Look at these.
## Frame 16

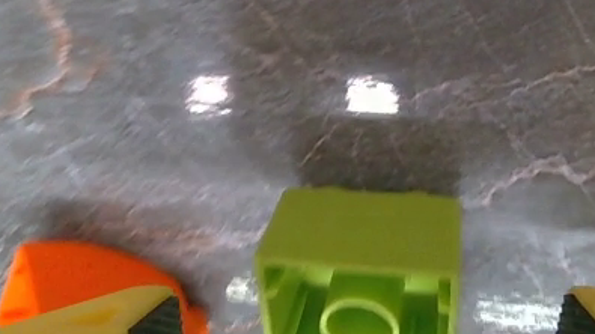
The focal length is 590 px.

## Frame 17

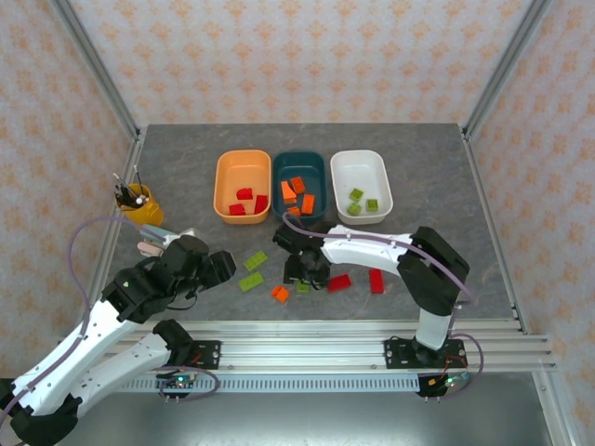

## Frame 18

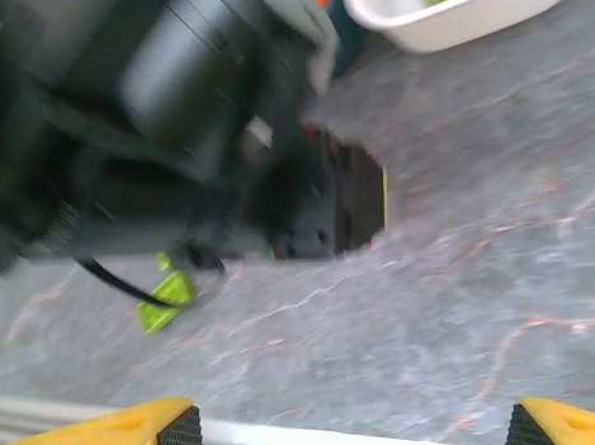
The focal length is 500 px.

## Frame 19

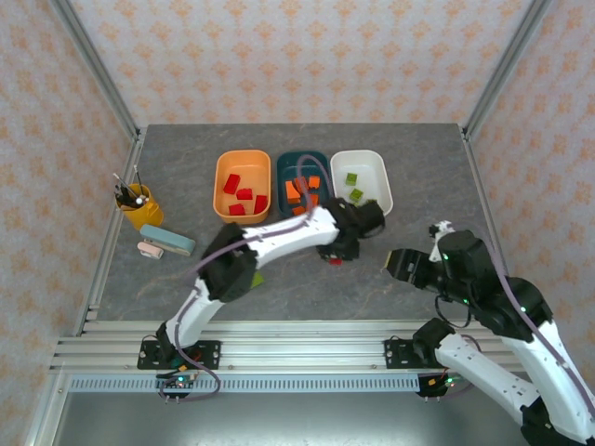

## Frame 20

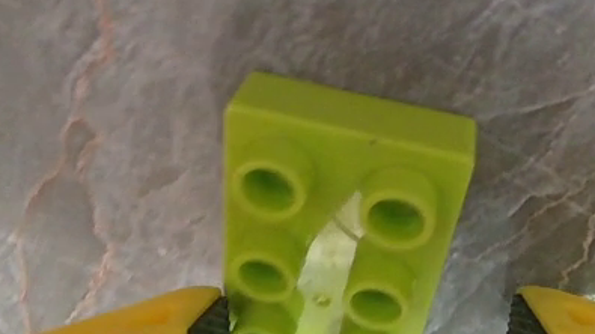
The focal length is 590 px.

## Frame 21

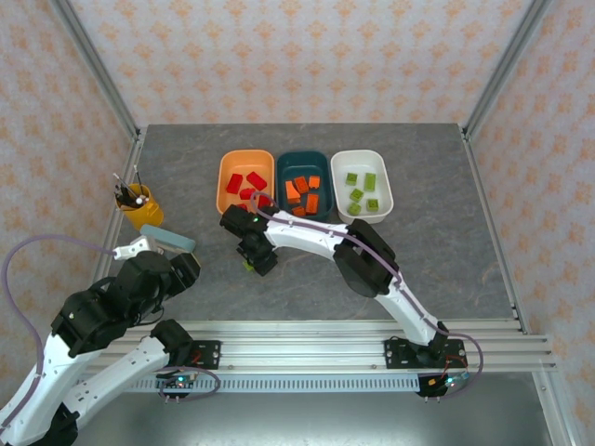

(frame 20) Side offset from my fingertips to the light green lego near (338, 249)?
left by 0.4 cm

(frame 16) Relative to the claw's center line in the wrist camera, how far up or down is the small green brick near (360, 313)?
down by 0.3 cm

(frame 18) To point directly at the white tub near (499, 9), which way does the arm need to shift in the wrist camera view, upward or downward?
up

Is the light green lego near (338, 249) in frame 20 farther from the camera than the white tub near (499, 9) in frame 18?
no

